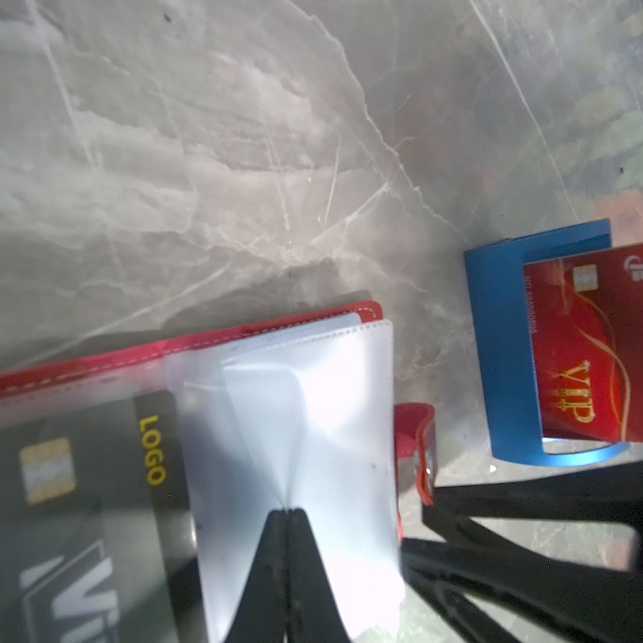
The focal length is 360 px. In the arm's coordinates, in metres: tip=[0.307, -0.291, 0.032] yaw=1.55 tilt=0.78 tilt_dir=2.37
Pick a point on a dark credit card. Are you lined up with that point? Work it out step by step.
Dark credit card: at (19, 501)
Where the gripper would land if it went straight down: (263, 513)
Error right in the picture ~ -0.058 m
Error up in the picture ~ 0.016 m
Picture right, in the arm's axes = (cos(yaw), sin(yaw)) = (cos(1.55), sin(1.55)) = (0.021, 1.000)
Picture up, in the arm's axes = (-sin(yaw), cos(yaw)) = (-1.000, 0.021)
Move = error right * picture right + error up * picture up = -0.058 * (0.021, 1.000) + 0.016 * (-1.000, 0.021) = (-0.017, -0.058) m
New position = tip + move = (0.307, -0.291) + (-0.017, -0.058) = (0.290, -0.349) m
Length of the move = sqrt((-0.017)**2 + (-0.058)**2) = 0.060 m
Lined up (within 0.02 m)? 0.060 >= 0.02, so no
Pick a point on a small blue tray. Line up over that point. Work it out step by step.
Small blue tray: at (496, 344)
Where the gripper would land if it went straight down: (263, 513)
Error right in the picture ~ 0.129 m
Error up in the picture ~ 0.048 m
Picture right, in the arm's axes = (cos(yaw), sin(yaw)) = (cos(1.55), sin(1.55)) = (0.021, 1.000)
Picture up, in the arm's axes = (-sin(yaw), cos(yaw)) = (-1.000, 0.021)
Move = error right * picture right + error up * picture up = 0.129 * (0.021, 1.000) + 0.048 * (-1.000, 0.021) = (-0.045, 0.130) m
New position = tip + move = (0.307, -0.291) + (-0.045, 0.130) = (0.262, -0.161) m
Length of the move = sqrt((-0.045)**2 + 0.130**2) = 0.138 m
Lined up before moving (within 0.02 m)? 0.138 >= 0.02, so no
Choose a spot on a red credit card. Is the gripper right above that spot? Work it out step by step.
Red credit card: at (603, 344)
Where the gripper would land if it went straight down: (263, 513)
Error right in the picture ~ 0.156 m
Error up in the picture ~ 0.047 m
Picture right, in the arm's axes = (cos(yaw), sin(yaw)) = (cos(1.55), sin(1.55)) = (0.021, 1.000)
Picture up, in the arm's axes = (-sin(yaw), cos(yaw)) = (-1.000, 0.021)
Move = error right * picture right + error up * picture up = 0.156 * (0.021, 1.000) + 0.047 * (-1.000, 0.021) = (-0.044, 0.157) m
New position = tip + move = (0.307, -0.291) + (-0.044, 0.157) = (0.263, -0.134) m
Length of the move = sqrt((-0.044)**2 + 0.157**2) = 0.163 m
Lined up (within 0.02 m)? 0.163 >= 0.02, so no
